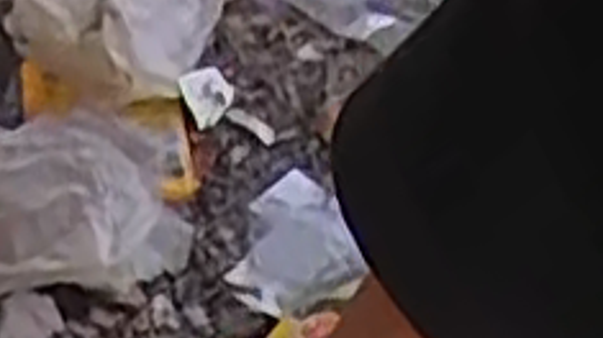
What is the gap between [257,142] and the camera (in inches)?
46.54

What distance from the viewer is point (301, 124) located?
1199mm

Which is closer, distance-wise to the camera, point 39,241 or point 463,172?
point 463,172

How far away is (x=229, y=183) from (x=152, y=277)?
0.126 metres

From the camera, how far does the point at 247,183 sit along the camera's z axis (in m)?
1.146

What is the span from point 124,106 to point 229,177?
107 mm

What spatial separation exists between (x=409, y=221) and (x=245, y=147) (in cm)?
81.5

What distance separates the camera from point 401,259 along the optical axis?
36.6 centimetres

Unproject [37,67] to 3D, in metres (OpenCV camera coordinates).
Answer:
(-0.219, -0.084, 1.204)

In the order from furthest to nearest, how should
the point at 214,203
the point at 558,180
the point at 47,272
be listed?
the point at 214,203 > the point at 47,272 > the point at 558,180

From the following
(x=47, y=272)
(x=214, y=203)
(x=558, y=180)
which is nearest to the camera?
(x=558, y=180)

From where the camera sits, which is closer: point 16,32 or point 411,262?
point 411,262

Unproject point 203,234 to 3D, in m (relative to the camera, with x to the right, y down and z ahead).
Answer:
(-0.073, 0.049, 1.099)

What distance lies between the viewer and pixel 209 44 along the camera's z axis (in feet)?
4.109

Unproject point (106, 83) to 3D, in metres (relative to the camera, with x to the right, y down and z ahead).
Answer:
(-0.161, -0.071, 1.198)

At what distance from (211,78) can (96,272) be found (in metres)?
0.261

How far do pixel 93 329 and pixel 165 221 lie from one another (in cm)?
10.7

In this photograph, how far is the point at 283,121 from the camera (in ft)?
3.933

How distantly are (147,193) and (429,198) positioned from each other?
2.508ft

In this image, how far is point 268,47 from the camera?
1265 mm

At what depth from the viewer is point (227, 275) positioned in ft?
3.531

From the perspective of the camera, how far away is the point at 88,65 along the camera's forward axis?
1206mm

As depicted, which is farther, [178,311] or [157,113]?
[157,113]
